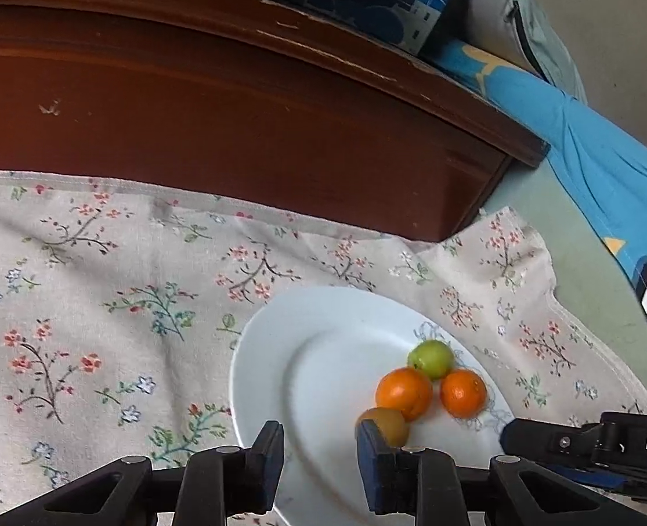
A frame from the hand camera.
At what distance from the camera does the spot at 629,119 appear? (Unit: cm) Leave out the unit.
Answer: 86.9
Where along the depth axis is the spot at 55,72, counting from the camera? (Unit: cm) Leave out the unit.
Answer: 21.3
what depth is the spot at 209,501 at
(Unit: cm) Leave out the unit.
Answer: 7.4
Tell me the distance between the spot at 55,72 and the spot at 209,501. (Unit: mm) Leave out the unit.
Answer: 262
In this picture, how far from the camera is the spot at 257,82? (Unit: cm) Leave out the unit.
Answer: 26.7
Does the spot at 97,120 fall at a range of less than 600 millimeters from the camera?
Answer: Yep
